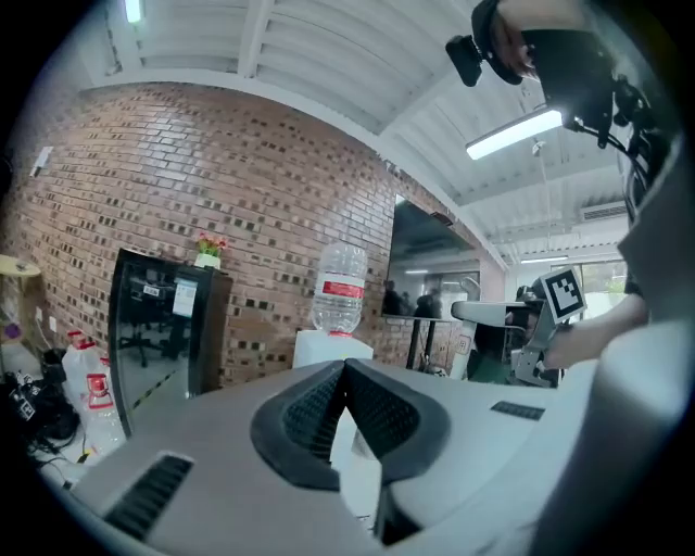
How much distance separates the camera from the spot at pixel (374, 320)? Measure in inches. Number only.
52
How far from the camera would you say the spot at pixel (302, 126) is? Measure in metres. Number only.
1.07
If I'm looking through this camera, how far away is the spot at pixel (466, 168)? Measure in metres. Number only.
1.83
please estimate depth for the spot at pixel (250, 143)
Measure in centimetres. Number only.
87
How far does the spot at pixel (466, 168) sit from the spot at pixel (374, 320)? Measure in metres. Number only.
2.49
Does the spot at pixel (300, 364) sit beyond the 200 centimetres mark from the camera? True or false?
False
